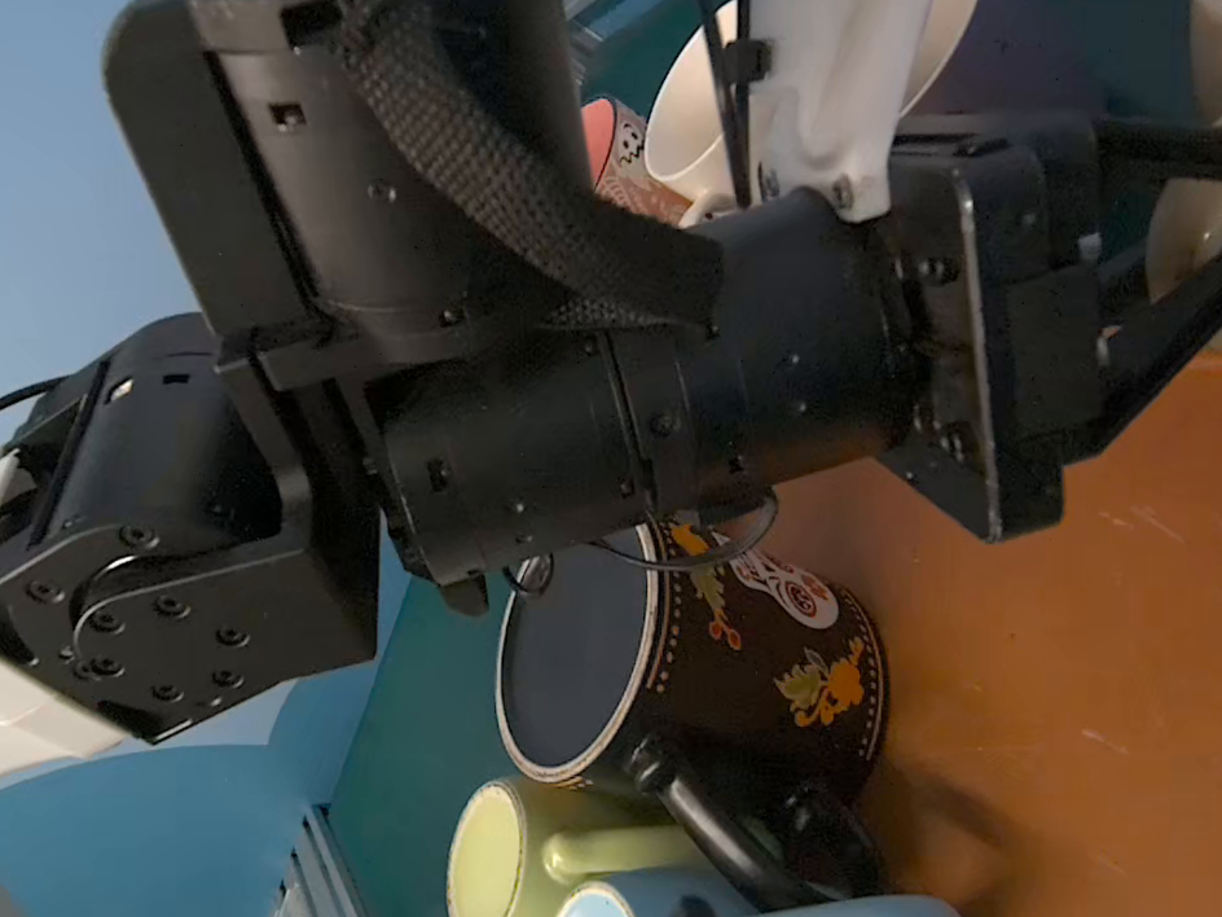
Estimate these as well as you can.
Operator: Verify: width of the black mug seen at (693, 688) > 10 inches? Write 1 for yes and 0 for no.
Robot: 0
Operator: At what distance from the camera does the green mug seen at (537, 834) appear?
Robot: 12.7 inches
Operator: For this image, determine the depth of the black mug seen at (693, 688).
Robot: 11.4 inches
